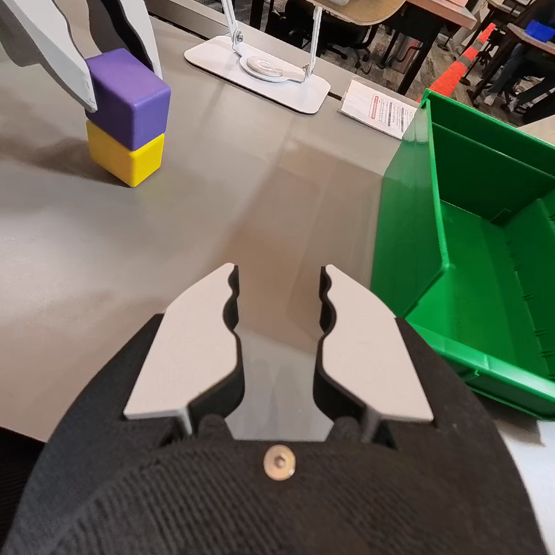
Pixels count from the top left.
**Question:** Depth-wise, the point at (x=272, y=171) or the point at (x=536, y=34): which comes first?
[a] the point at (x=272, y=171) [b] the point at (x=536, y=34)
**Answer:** a

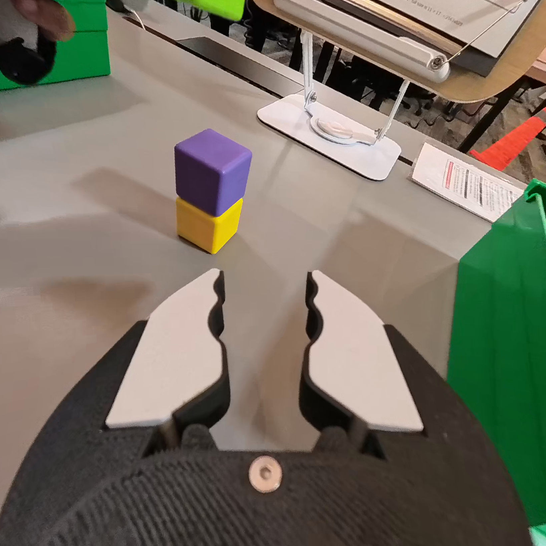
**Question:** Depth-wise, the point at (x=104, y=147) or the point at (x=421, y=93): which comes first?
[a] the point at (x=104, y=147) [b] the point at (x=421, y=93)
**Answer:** a

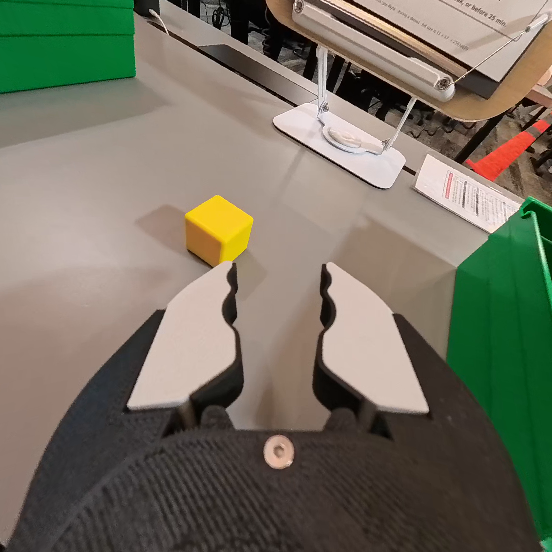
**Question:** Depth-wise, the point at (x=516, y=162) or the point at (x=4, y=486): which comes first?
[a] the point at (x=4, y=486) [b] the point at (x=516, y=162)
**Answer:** a

